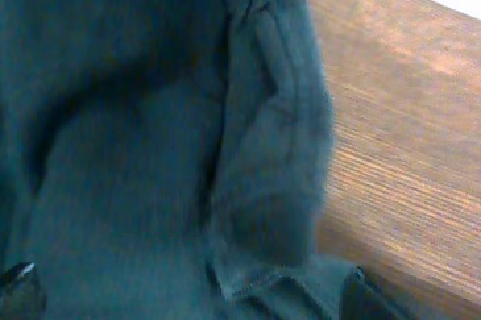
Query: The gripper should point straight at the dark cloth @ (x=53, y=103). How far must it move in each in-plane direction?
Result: left by 2.2 in; up by 0.4 in
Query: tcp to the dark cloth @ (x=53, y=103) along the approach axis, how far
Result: approx. 3.6 in
